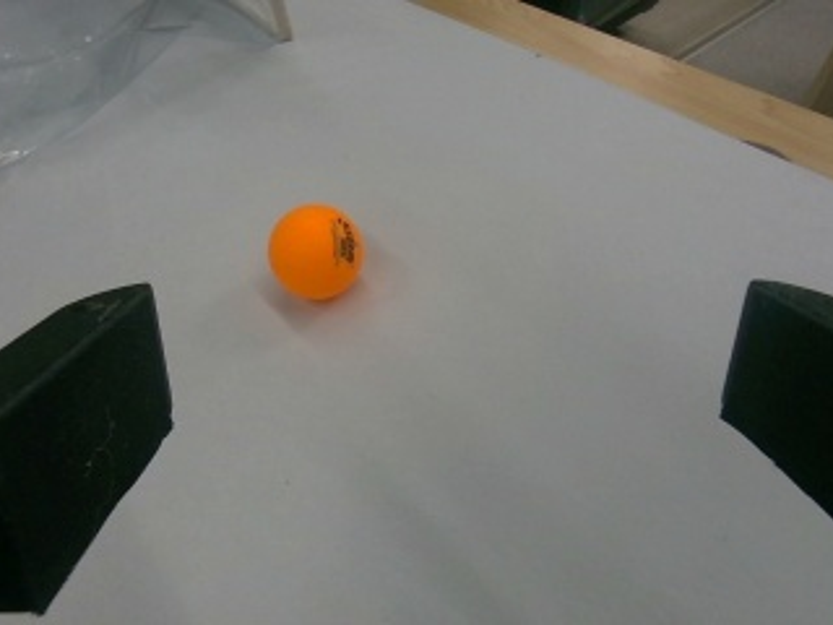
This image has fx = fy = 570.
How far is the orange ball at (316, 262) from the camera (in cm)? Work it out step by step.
Actual size ≈ 3.8 cm
Endpoints: (316, 204), (316, 298)
Apparent size = 298 - 204 = 94 px
Depth = focal length · actual size / apparent size = 570 · 3.8 / 94 = 23.0 cm
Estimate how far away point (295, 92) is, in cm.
36.4
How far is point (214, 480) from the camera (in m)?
0.20
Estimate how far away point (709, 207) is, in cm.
28.7
